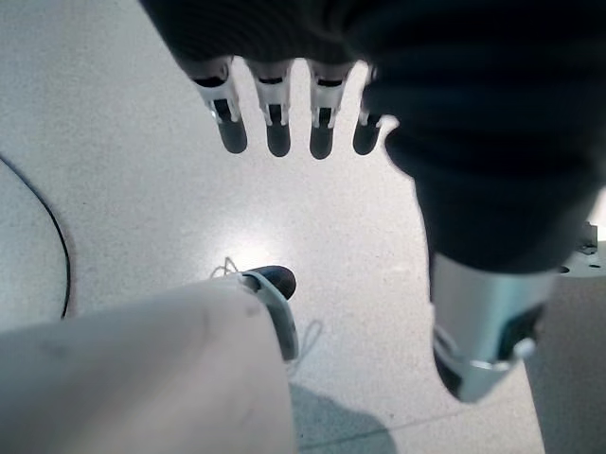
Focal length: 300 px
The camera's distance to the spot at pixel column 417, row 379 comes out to four hundred one millimetres.
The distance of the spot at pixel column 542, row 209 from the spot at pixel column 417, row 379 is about four hundred twelve millimetres.
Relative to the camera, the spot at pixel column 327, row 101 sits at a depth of one hundred thirty-seven millimetres.
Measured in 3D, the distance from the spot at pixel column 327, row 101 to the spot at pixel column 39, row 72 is five hundred forty-nine millimetres.
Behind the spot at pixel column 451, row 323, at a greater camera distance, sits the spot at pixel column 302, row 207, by three hundred eighty-two millimetres.
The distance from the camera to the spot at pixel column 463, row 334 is sixty-five millimetres.
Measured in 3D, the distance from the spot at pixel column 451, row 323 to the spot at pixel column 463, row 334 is three millimetres.
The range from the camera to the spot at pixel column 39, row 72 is four hundred forty millimetres.
